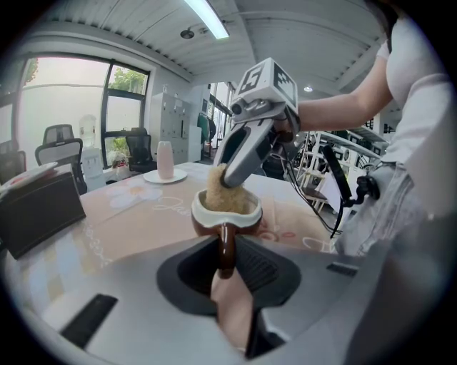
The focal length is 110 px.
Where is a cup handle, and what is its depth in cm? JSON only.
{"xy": [227, 254], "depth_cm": 9.4}
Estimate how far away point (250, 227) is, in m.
0.12
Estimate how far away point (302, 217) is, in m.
0.22
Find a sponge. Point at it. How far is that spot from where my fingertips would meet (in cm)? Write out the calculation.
Where the fingertips would meet: at (234, 231), depth ≈ 11.0 cm
Sponge: at (221, 199), depth ≈ 13.6 cm
Ahead = object depth − fingertip depth = 13.6 − 11.0 = 2.6 cm
Right of the fingertips ≈ -1.4 cm
Down from the fingertips ≈ -3.1 cm
Total distance = √(ahead² + right² + down²) = √(2.6² + (-1.4)² + (-3.1)²) = 4.3 cm
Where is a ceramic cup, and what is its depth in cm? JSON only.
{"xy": [226, 224], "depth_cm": 11.0}
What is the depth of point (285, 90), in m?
0.11
